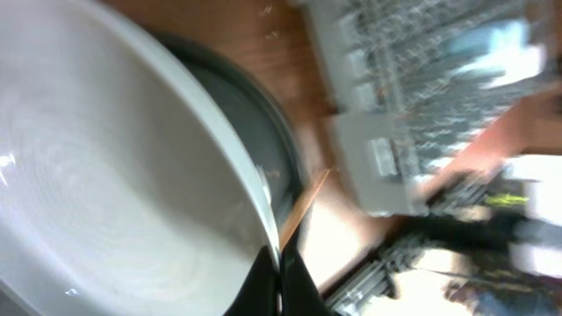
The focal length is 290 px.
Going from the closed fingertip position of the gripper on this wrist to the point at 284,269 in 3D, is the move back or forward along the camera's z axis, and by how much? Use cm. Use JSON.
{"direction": "back", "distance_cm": 2.1}

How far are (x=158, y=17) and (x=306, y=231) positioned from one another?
1.011 ft

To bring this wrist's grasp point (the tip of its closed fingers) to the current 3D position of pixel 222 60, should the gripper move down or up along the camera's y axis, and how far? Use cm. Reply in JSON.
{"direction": "up", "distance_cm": 14.2}

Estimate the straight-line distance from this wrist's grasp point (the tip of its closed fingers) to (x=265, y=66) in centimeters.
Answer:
29.2

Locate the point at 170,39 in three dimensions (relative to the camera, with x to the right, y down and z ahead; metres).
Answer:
(-0.109, -0.117, 0.278)

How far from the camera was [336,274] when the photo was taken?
1.425 ft

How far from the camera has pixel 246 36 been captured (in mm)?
331

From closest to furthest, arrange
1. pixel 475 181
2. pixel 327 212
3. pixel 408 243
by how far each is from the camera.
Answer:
pixel 327 212
pixel 408 243
pixel 475 181

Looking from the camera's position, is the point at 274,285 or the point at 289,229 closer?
the point at 274,285

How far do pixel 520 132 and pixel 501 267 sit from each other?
58.0 cm

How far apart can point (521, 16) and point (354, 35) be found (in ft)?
1.578

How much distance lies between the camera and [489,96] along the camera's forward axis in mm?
558

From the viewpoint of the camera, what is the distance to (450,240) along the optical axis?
47.7cm

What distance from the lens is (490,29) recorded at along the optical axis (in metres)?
0.464

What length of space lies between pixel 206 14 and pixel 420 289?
58.1cm

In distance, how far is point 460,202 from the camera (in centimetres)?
60.0

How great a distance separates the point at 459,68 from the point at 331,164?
30.6cm

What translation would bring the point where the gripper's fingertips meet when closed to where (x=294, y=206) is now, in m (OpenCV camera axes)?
(0.018, 0.029, 0.279)

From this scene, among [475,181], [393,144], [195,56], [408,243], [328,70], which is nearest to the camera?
[195,56]

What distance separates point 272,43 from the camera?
35.1 centimetres

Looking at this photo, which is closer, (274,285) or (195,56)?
(274,285)

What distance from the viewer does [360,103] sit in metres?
0.351

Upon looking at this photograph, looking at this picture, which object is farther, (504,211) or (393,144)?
(504,211)

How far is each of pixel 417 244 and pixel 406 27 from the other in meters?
0.371

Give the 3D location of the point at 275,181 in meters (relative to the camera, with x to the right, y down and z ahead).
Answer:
(-0.008, 0.028, 0.356)

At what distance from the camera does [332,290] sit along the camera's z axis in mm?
430

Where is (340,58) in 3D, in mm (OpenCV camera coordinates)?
(72, -123, 348)
